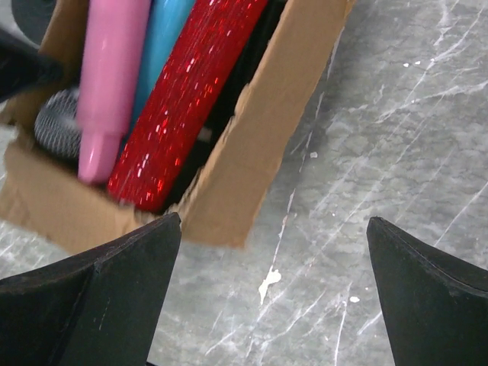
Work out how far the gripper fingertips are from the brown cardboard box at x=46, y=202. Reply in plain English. My estimate: 6.8 inches.
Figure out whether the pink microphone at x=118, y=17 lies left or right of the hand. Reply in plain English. Left, that's it.
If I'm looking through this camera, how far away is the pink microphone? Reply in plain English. 8.0 inches from the camera.
